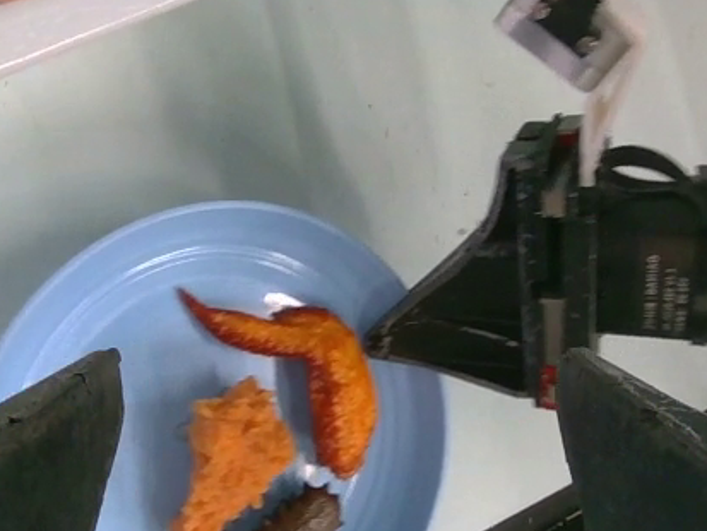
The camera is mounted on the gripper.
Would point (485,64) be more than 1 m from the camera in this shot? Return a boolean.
false

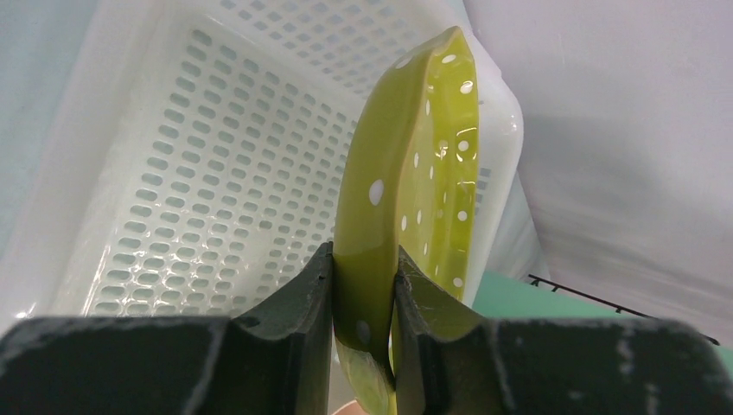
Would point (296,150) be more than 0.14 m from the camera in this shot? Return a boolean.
true

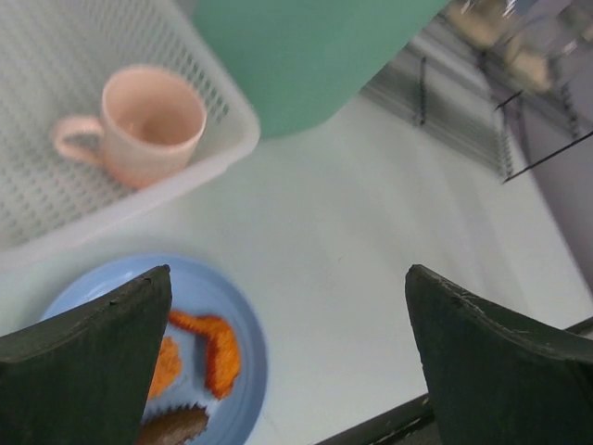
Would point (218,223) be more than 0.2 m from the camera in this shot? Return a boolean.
true

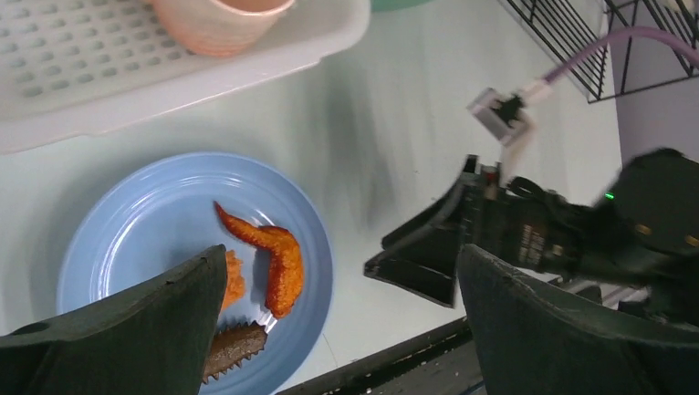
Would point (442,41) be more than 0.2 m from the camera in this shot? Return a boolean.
true

